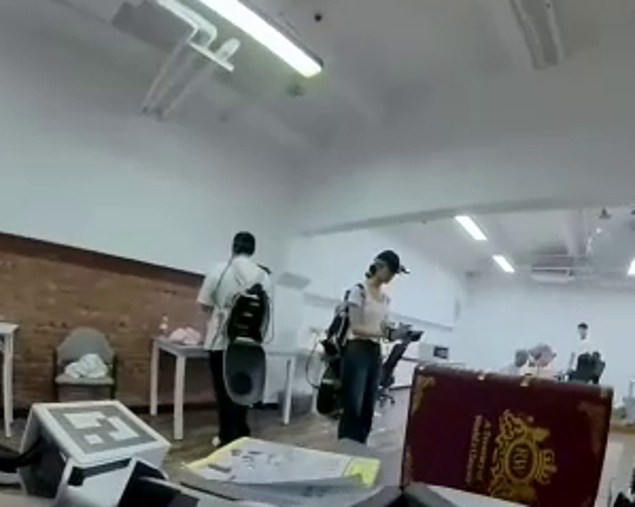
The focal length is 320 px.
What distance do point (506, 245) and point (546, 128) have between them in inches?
110.21

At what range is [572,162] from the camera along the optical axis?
187.7 cm

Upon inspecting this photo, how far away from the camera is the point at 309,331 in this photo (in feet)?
13.265

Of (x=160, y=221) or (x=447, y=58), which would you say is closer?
(x=447, y=58)

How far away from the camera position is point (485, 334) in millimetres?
4525

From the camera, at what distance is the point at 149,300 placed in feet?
10.235

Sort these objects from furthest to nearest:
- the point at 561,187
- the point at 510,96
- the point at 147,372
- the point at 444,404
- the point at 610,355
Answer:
1. the point at 610,355
2. the point at 147,372
3. the point at 510,96
4. the point at 561,187
5. the point at 444,404

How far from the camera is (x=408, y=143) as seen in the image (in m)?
3.029

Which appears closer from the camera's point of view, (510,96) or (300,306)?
(510,96)

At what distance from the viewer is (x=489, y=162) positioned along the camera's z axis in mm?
2363

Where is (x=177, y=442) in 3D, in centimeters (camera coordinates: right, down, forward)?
(-122.6, 145.6, 233.5)

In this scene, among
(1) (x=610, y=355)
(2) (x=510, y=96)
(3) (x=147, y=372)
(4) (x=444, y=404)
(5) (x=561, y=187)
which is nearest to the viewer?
(4) (x=444, y=404)

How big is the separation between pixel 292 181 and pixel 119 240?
6.649 feet

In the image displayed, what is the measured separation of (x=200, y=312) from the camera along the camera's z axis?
341.9cm

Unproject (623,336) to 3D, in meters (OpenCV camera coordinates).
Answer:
(4.675, 1.063, 3.399)

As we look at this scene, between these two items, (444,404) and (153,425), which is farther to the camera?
(153,425)

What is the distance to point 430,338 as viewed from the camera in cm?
463.6

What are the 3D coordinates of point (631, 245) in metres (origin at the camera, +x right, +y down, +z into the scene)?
(0.280, -0.025, 0.208)

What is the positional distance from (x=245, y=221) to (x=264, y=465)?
3425 mm

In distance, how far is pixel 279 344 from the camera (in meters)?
3.735

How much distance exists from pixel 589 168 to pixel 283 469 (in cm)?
256.2

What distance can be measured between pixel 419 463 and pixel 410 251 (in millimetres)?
4661

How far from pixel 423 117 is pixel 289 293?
7.993ft
